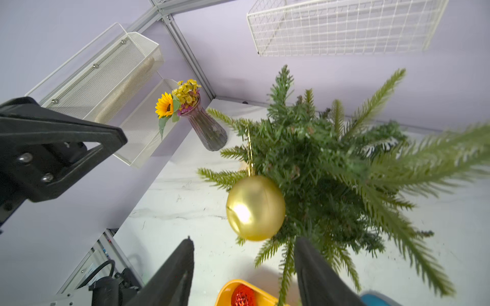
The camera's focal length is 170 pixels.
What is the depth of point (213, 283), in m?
0.45
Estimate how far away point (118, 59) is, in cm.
55.2
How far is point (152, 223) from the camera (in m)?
0.62
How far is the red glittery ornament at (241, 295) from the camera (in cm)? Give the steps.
True span: about 5.3 cm
Opposite edges: (232, 295), (254, 295)
Span in the image = 254 - 232 = 22 px
Distance = focal length * true span / span in the image = 170 * 5.3 / 22 = 41.0 cm
